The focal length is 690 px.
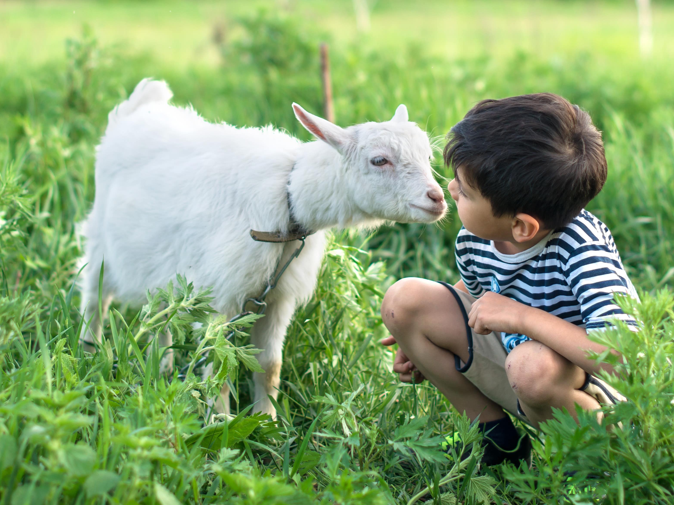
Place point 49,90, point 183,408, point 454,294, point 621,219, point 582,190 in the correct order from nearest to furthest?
point 183,408 → point 582,190 → point 454,294 → point 621,219 → point 49,90

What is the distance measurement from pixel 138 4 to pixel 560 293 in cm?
1924

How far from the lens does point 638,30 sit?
41.4 feet

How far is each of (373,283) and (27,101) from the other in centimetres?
385

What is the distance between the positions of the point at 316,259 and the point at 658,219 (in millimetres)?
2063

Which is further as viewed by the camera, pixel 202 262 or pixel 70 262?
pixel 70 262

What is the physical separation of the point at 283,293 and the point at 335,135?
1.88 feet

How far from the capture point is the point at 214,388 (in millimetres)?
1913

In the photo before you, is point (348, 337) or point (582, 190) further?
point (348, 337)

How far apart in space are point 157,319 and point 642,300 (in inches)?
56.2

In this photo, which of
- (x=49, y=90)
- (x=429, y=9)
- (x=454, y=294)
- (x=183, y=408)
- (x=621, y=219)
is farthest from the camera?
(x=429, y=9)

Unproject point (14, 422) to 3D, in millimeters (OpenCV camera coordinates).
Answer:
(-681, 360, 1438)

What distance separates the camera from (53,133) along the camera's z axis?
3.75 metres

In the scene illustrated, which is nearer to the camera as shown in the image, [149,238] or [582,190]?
[582,190]

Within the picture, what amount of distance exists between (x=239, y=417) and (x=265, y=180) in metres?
0.77

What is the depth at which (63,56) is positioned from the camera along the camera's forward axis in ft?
23.4

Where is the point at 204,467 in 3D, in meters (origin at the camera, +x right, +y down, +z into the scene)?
(-0.33, 0.53, 1.69)

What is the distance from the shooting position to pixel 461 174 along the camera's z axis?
1.98 meters

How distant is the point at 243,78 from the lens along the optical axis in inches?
221

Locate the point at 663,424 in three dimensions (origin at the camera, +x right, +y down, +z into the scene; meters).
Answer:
(0.77, 0.41, 1.63)

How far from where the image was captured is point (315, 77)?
16.7 feet

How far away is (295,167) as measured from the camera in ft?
7.34

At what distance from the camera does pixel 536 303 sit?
203 centimetres
